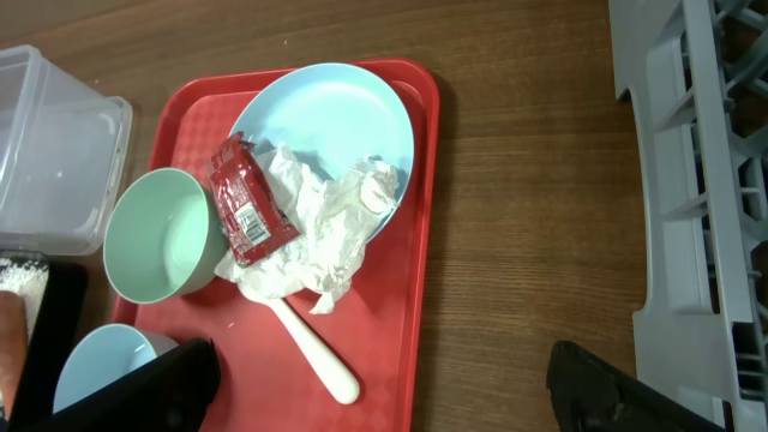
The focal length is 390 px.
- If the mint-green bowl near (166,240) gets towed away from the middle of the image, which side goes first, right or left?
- left
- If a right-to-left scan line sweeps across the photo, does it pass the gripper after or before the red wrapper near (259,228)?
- before
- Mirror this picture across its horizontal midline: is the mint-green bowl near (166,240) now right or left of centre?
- left
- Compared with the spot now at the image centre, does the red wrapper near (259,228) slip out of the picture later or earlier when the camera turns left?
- later
